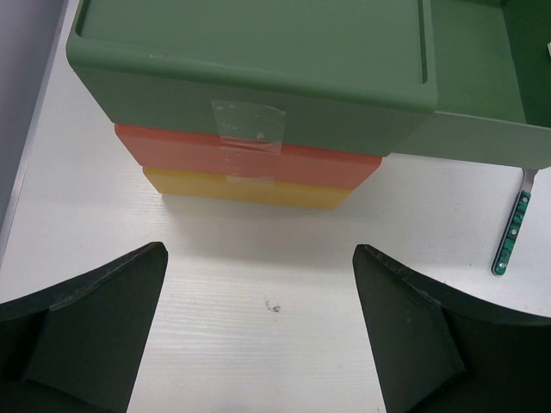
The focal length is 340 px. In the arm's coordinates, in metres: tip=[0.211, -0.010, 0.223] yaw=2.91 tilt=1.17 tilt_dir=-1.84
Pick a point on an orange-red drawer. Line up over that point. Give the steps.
Orange-red drawer: at (249, 158)
Going straight down, the gripper lands at: (245, 285)
Offset right in the picture ≈ -0.003 m
Offset up in the picture ≈ 0.087 m
Picture right, in the arm's axes = (cos(yaw), sin(yaw)) = (cos(2.91), sin(2.91)) = (-0.973, 0.230)
Picture up, in the arm's axes = (-sin(yaw), cos(yaw)) = (-0.230, -0.973)
Move = offset right × picture right + offset up × picture up = -0.003 × (-0.973, 0.230) + 0.087 × (-0.230, -0.973) = (-0.017, -0.085) m
Target = tip + move = (0.211, -0.010) + (-0.017, -0.085) = (0.194, -0.095) m
Length of the move = √((-0.017)² + (-0.085)²) = 0.087 m
Lined up already (within 0.02 m)? 0.087 ≥ 0.02, so no
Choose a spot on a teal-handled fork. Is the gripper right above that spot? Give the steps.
Teal-handled fork: at (514, 231)
Going straight down, the gripper lands at: (245, 285)
Offset right in the picture ≈ 0.315 m
Offset up in the picture ≈ 0.065 m
Picture right, in the arm's axes = (cos(yaw), sin(yaw)) = (cos(2.91), sin(2.91)) = (-0.973, 0.230)
Picture up, in the arm's axes = (-sin(yaw), cos(yaw)) = (-0.230, -0.973)
Move = offset right × picture right + offset up × picture up = 0.315 × (-0.973, 0.230) + 0.065 × (-0.230, -0.973) = (-0.321, 0.009) m
Target = tip + move = (0.211, -0.010) + (-0.321, 0.009) = (-0.110, -0.001) m
Length of the move = √((-0.321)² + 0.009²) = 0.321 m
Lined up (within 0.02 m)? 0.321 ≥ 0.02, so no
